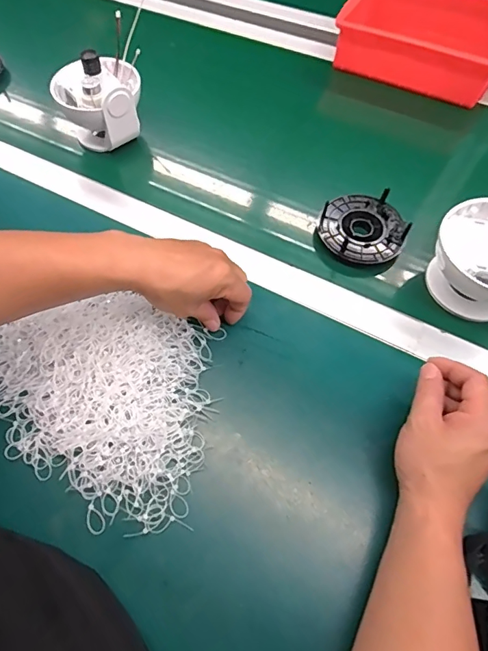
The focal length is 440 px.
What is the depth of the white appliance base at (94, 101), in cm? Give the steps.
Endpoints: (94, 50), (95, 152)
Physical size ≈ 14.1 cm
Apparent size = √((95 - 94)² + (152 - 50)²) = 102 px
Depth = focal length · physical size / apparent size = 440 · 14.1 / 102 = 60.8 cm
